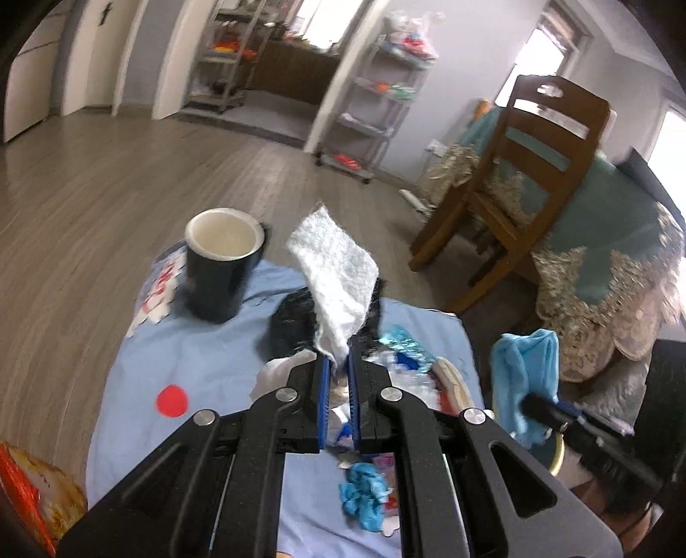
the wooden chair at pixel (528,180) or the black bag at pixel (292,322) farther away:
the wooden chair
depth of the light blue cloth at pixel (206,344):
26.9 centimetres
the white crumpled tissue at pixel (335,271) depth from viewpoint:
10.4 centimetres
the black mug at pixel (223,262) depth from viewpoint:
23.1 centimetres
